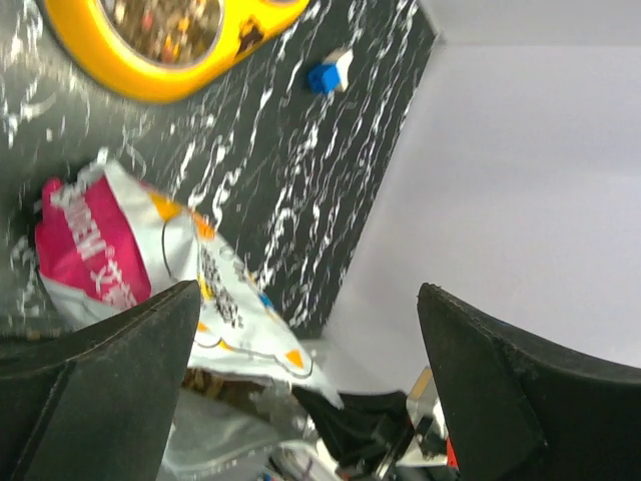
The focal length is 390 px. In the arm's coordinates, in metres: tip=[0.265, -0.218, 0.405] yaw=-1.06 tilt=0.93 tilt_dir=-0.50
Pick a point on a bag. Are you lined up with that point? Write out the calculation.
Bag: at (116, 243)
Spot straight below the gripper: (11, 150)
Gap right in the picture ≈ 0.010 m
Gap up in the picture ≈ -0.046 m
Picture right, in the arm's axes = (cos(yaw), sin(yaw)) = (cos(-1.06), sin(-1.06)) = (0.489, -0.872)
Picture up, in the arm's axes = (-sin(yaw), cos(yaw)) = (0.872, 0.489)
Move = gap right × picture right + gap up × picture up = 0.010 × (0.489, -0.872) + (-0.046) × (0.872, 0.489) = (-0.035, -0.031) m
New position = tip + move = (0.265, -0.218) + (-0.035, -0.031) = (0.230, -0.249) m
Length of the move = √((-0.035)² + (-0.031)²) = 0.047 m
Lined up (within 0.02 m)? 0.047 ≥ 0.02, so no
